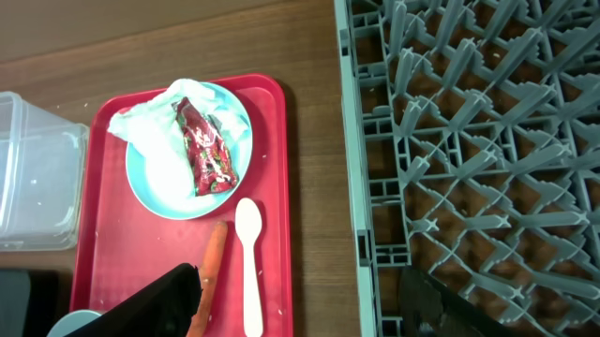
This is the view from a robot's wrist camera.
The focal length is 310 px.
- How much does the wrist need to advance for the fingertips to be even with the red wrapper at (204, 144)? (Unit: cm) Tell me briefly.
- 29.2 centimetres ahead.
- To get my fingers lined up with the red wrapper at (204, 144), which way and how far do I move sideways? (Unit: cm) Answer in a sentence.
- That's 12.0 centimetres to the left.
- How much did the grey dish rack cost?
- The photo can't show what the rack cost.
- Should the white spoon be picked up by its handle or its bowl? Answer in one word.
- Handle
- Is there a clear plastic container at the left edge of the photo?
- Yes, there is.
